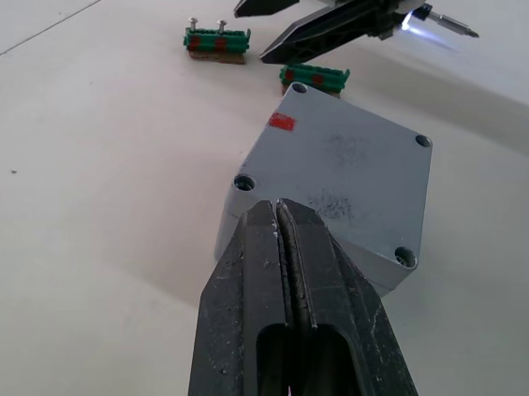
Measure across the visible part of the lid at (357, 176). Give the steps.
Physical size ≈ 6.8 cm
Edge pixels: (261, 133), (423, 207)
Size in the image = sqrt((423 - 261)^2 + (207 - 133)^2) = 178 px
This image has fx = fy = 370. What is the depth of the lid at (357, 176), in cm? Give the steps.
Distance from the camera = focal length * physical size / size in the image = 370 * 6.8 / 178 = 14.1 cm
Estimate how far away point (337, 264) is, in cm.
6.8
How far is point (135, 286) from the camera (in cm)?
14.9
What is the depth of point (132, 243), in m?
0.159
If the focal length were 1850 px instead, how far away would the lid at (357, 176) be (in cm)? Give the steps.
Distance from the camera = focal length * physical size / size in the image = 1850 * 6.8 / 178 = 70.7 cm
